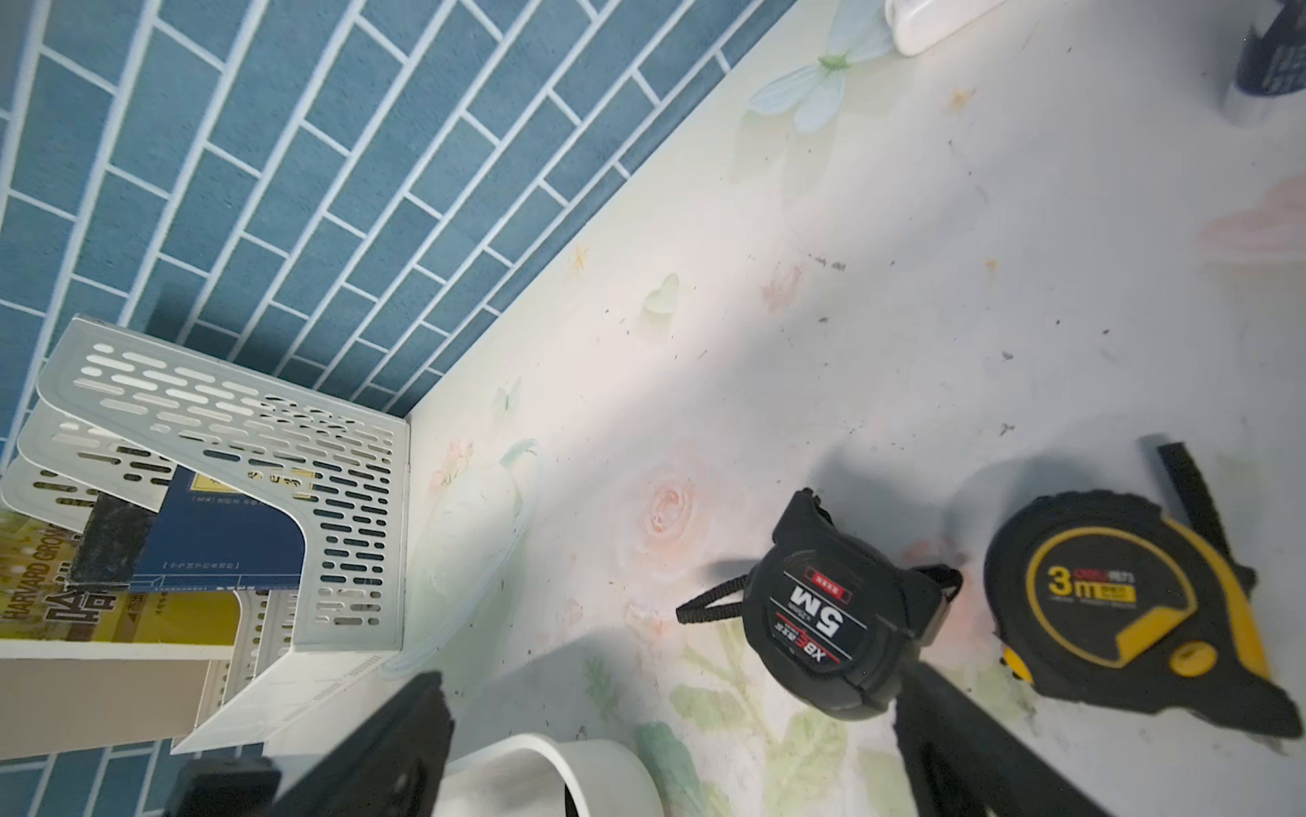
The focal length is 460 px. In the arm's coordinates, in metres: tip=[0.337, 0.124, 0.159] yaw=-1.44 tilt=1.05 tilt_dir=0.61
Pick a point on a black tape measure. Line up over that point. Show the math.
Black tape measure: pixel (841, 614)
Where the gripper would land: (840, 668)
Error right in the picture: about 0.003 m
Error up in the picture: about 0.018 m
Picture right, in the arm's axes = (cos(yaw), sin(yaw)) = (cos(-1.44), sin(-1.44)) = (0.130, -0.991)
Picture up, in the arm's axes = (-sin(yaw), cos(yaw)) = (0.991, 0.130)
Move = error right * picture right + error up * picture up = 0.003 * (0.130, -0.991) + 0.018 * (0.991, 0.130) = (0.018, -0.001) m
New position = tip + move = (0.337, 0.124) + (0.018, -0.001) = (0.355, 0.123) m
Distance to move = sqrt(0.018^2 + (-0.001)^2) = 0.018 m
Lined up before the move (within 0.02 m)? 0.018 < 0.02, so yes
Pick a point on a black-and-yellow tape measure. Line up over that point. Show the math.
Black-and-yellow tape measure: pixel (1117, 591)
Where the gripper would land: (840, 668)
Error right in the picture: about 0.085 m
Error up in the picture: about 0.022 m
Picture right, in the arm's axes = (cos(yaw), sin(yaw)) = (cos(-1.44), sin(-1.44)) = (0.130, -0.991)
Picture up, in the arm's axes = (-sin(yaw), cos(yaw)) = (0.991, 0.130)
Move = error right * picture right + error up * picture up = 0.085 * (0.130, -0.991) + 0.022 * (0.991, 0.130) = (0.033, -0.081) m
New position = tip + move = (0.337, 0.124) + (0.033, -0.081) = (0.370, 0.043) m
Distance to move = sqrt(0.033^2 + (-0.081)^2) = 0.087 m
Lined up before the move (within 0.02 m)? 0.087 >= 0.02, so no
